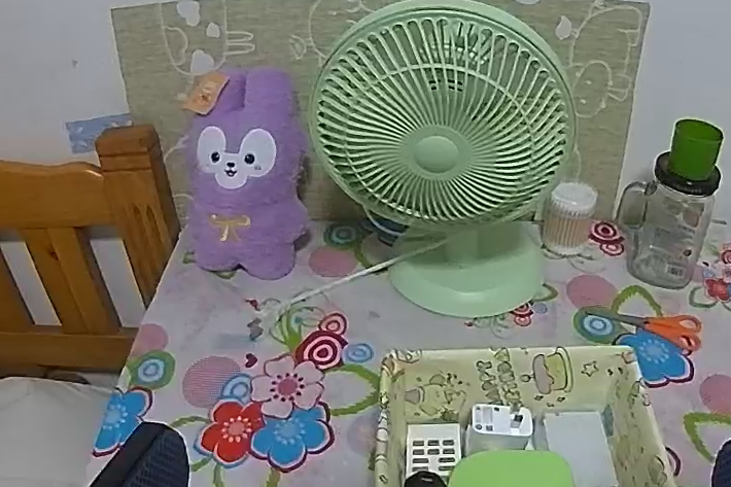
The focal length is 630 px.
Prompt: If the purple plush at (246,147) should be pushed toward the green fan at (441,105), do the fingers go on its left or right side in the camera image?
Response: Left

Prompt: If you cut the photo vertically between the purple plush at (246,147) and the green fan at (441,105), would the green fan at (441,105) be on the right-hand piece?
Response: Yes

